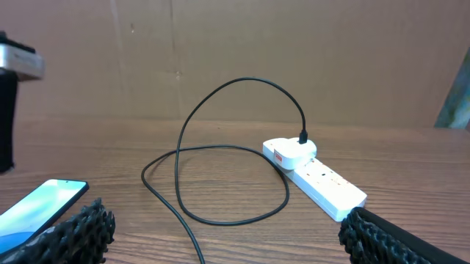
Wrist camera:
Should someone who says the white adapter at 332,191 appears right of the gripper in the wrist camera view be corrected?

no

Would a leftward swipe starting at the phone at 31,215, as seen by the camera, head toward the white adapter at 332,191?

no

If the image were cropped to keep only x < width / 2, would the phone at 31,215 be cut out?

no

